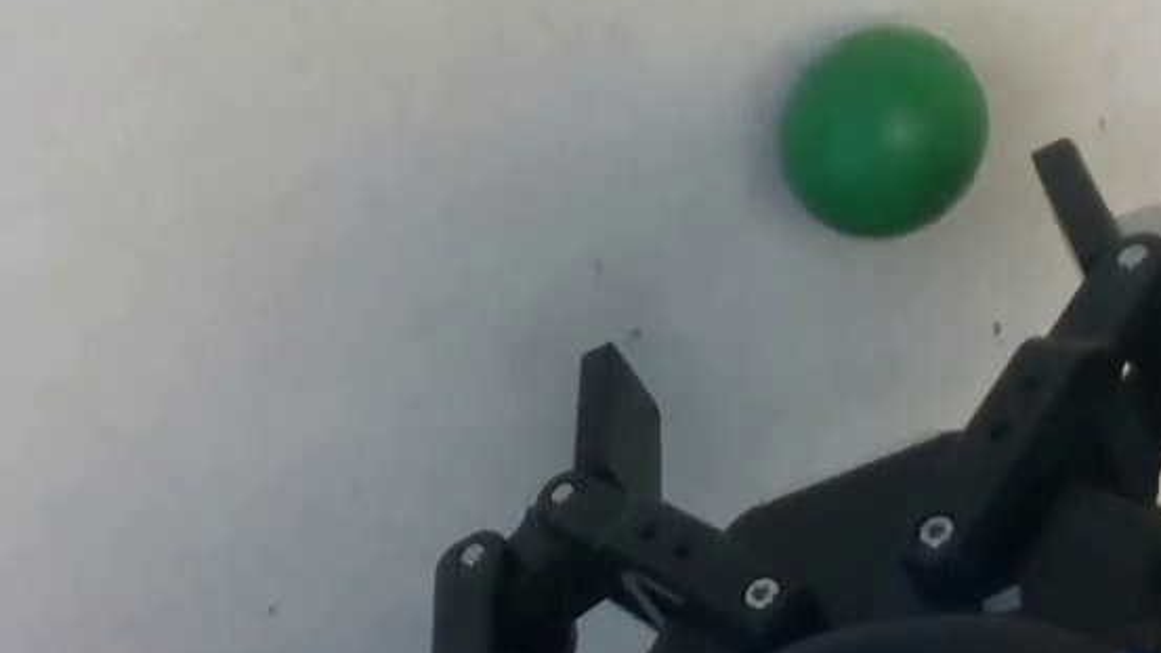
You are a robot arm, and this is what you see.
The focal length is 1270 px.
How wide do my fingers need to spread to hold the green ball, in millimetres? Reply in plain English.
About 41 mm, judging by the image.
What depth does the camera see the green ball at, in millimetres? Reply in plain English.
It's roughly 250 mm from the lens.
